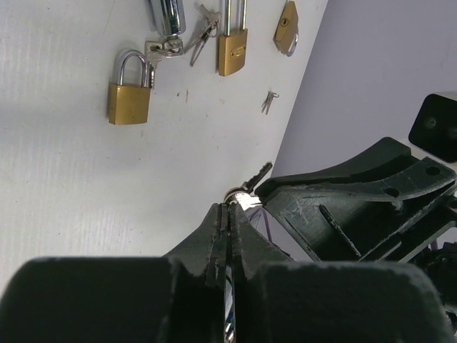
the brass padlock located at (129,100) camera distance = 22.5 centimeters.
the brass padlock located at (129,100) actual length = 5.8 centimeters.
